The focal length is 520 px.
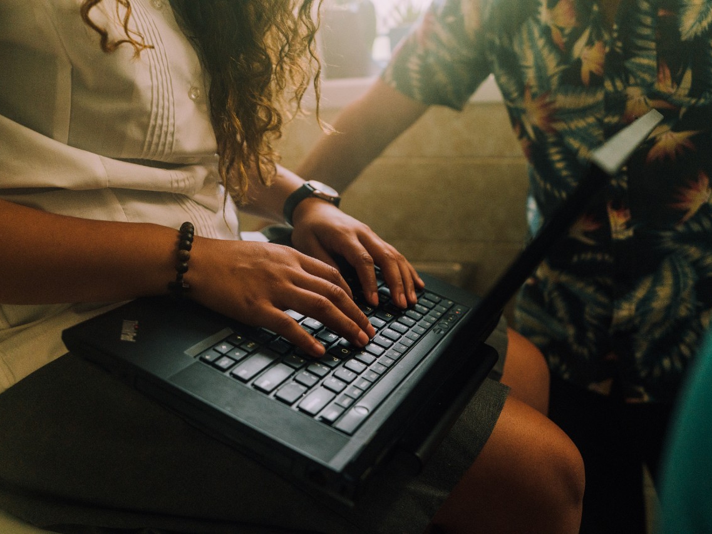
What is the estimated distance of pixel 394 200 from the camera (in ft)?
4.34

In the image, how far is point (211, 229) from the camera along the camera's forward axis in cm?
59

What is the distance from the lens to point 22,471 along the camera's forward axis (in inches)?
17.6

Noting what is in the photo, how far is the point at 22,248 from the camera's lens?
0.41 metres

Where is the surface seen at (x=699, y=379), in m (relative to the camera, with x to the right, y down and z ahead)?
(0.14, 0.05, 0.21)

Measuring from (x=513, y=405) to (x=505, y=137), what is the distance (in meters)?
0.88

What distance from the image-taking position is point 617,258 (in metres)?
0.70

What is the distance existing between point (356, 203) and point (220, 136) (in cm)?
76

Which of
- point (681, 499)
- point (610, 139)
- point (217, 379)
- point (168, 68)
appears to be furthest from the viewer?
point (168, 68)

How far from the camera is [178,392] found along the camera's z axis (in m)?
0.37

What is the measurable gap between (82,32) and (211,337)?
0.28 meters

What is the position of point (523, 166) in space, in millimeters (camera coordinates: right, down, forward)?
(410, -246, 1261)

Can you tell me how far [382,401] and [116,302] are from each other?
0.28m

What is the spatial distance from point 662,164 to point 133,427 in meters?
0.67

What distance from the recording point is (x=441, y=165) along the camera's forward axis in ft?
4.21

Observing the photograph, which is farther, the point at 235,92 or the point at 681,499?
the point at 235,92

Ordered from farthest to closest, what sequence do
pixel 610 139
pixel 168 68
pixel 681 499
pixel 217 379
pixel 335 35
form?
pixel 335 35, pixel 168 68, pixel 217 379, pixel 610 139, pixel 681 499

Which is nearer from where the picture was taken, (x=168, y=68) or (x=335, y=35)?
(x=168, y=68)

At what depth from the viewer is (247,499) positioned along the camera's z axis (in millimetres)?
418

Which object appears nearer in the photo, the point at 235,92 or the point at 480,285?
the point at 235,92

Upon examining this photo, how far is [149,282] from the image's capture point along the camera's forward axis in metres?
0.46

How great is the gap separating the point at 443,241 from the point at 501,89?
2.05ft

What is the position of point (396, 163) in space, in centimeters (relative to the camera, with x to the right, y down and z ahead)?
(10, -26, 129)
